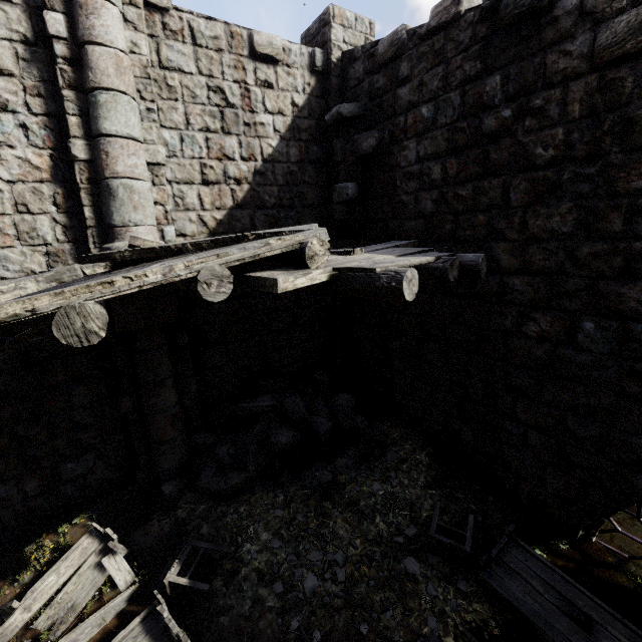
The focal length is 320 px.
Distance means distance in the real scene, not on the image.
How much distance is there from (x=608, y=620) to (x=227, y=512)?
18.0ft

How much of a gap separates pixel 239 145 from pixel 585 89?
18.5 feet

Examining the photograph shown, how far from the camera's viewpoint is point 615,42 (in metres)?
3.54

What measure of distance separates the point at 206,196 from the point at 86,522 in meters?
6.43

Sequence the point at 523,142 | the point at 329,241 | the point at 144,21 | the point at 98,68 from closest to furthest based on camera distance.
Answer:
the point at 523,142
the point at 98,68
the point at 144,21
the point at 329,241

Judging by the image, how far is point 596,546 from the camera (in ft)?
15.7

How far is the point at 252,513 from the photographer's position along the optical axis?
565 centimetres

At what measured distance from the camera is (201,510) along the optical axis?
579 cm

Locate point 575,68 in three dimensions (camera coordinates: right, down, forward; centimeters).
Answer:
(307, -305, 388)

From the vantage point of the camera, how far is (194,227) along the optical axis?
21.0 ft

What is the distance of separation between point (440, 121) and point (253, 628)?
797 centimetres

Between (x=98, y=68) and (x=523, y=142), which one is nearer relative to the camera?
(x=523, y=142)

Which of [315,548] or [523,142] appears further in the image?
[315,548]

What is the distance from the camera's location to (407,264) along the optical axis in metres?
3.23

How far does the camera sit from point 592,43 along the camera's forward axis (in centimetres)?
372

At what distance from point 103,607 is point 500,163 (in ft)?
27.4

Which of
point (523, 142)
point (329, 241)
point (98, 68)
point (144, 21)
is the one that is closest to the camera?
point (523, 142)

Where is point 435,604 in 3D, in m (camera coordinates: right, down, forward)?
(1.47, 3.64, 4.12)

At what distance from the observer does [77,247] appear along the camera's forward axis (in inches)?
214

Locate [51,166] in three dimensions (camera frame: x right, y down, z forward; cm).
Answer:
(-427, -246, 509)

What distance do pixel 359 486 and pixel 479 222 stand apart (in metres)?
5.08

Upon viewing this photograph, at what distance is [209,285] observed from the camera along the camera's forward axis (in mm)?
2555
